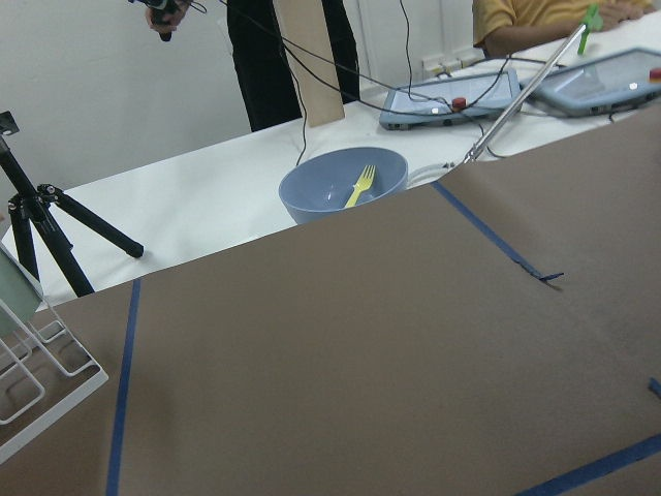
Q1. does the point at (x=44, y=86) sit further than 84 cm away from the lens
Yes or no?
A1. yes

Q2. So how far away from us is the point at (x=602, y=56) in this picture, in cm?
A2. 105.0 cm

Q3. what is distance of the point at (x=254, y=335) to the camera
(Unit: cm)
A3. 47.0 cm

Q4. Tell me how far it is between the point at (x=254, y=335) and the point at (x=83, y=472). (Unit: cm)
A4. 17.9 cm

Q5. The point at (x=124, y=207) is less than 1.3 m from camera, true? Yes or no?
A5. yes

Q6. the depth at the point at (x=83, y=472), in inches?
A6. 15.2 in

